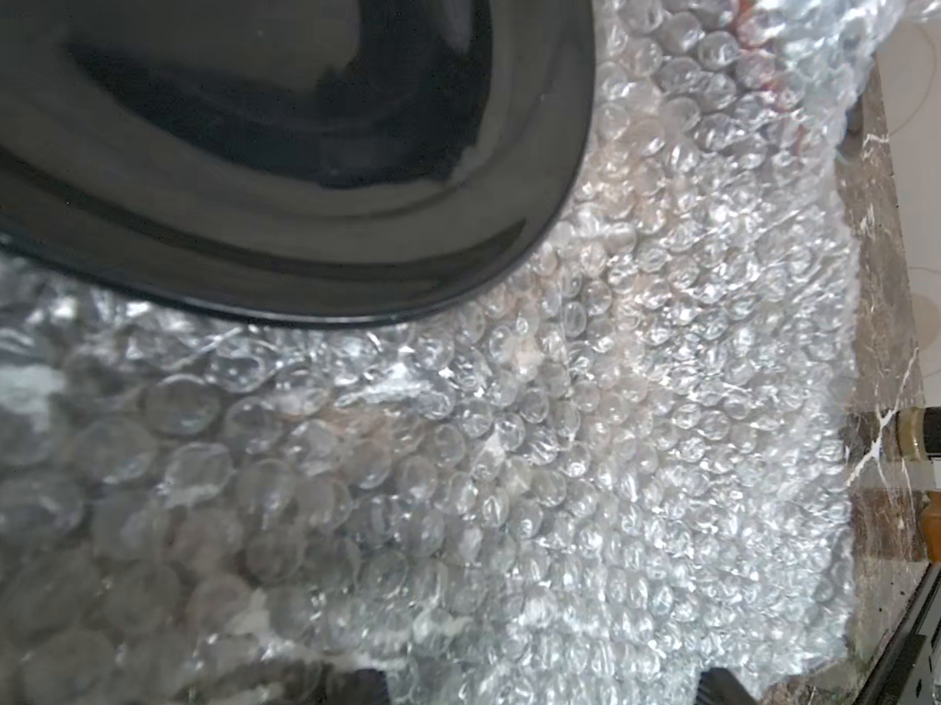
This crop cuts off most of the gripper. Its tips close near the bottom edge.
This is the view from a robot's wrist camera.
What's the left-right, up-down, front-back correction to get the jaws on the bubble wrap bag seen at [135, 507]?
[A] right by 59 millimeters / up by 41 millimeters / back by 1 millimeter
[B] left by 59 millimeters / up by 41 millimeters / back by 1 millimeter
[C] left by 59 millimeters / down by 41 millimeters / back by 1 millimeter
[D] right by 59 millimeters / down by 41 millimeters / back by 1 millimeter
[B] left by 59 millimeters / up by 41 millimeters / back by 1 millimeter
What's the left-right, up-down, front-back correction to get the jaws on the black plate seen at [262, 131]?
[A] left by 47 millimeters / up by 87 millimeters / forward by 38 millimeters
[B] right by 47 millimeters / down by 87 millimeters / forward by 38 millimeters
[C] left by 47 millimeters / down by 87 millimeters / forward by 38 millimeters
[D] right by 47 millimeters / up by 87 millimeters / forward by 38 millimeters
[A] left by 47 millimeters / up by 87 millimeters / forward by 38 millimeters
